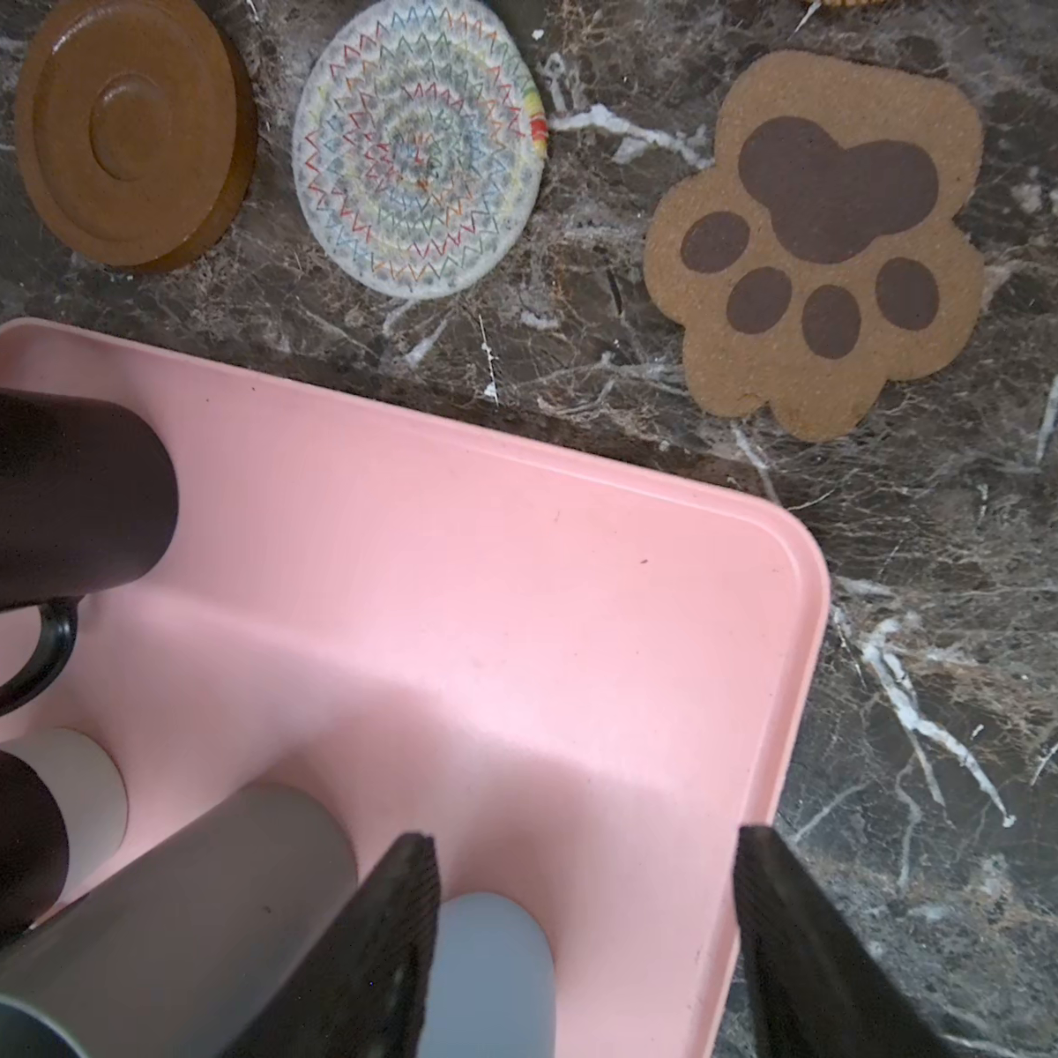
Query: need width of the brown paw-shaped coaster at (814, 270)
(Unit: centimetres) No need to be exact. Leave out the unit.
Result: 12
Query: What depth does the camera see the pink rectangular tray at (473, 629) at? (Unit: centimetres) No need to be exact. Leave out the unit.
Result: 25
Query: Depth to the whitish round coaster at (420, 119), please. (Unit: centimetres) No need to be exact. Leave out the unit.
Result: 23
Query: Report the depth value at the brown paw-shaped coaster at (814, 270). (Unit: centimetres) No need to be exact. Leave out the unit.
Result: 21
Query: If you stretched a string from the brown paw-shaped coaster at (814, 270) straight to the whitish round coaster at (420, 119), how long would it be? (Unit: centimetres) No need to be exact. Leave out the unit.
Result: 16
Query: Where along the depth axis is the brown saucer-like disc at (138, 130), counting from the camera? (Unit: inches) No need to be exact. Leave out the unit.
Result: 10
